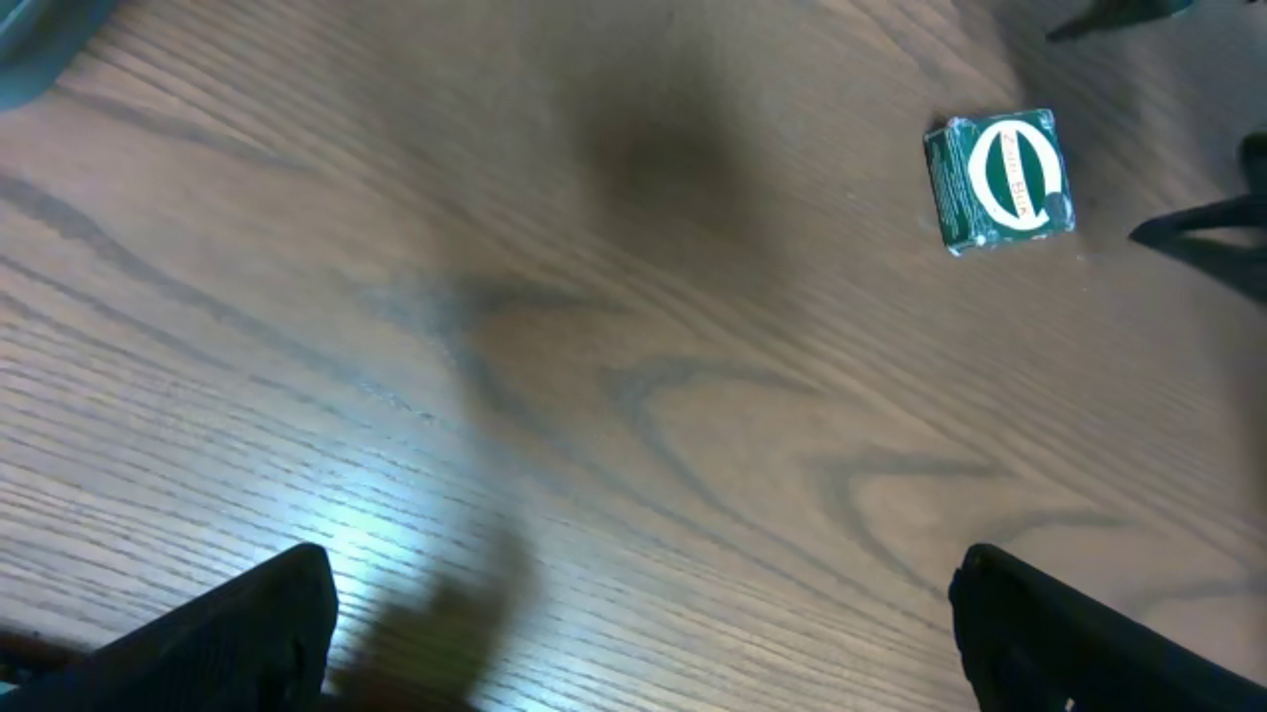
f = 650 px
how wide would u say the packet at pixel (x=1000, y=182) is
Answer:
2.6 inches
